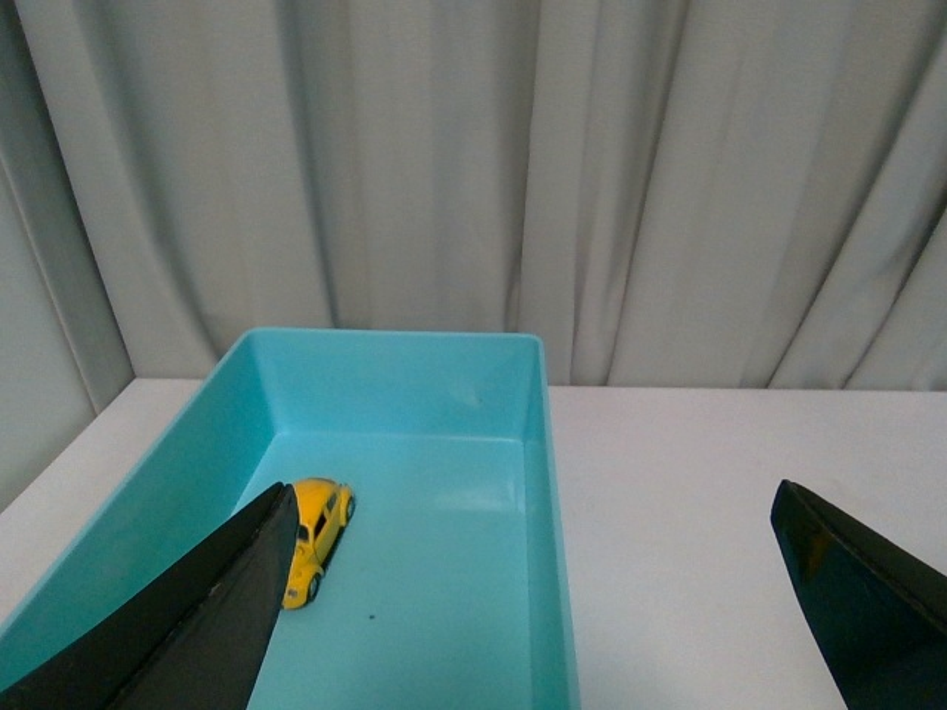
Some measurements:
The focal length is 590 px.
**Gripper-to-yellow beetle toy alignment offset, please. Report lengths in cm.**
Left 10.5 cm and down 20.6 cm.

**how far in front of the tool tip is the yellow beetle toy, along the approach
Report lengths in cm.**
18.6 cm.

